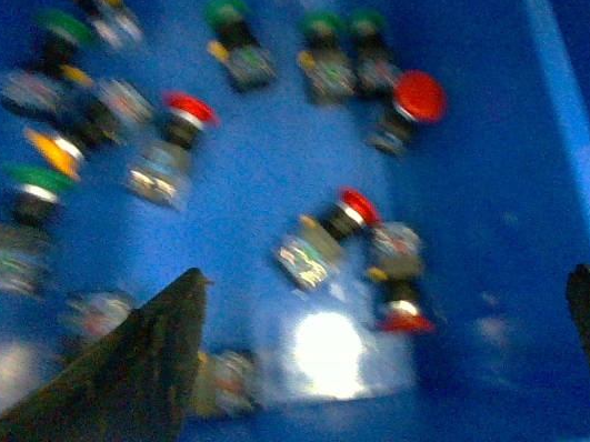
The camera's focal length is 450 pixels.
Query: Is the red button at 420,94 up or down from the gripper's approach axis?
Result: down
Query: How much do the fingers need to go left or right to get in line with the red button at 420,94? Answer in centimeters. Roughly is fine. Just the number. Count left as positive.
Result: -5
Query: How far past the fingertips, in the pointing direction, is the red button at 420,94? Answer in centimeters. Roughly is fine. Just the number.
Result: 23
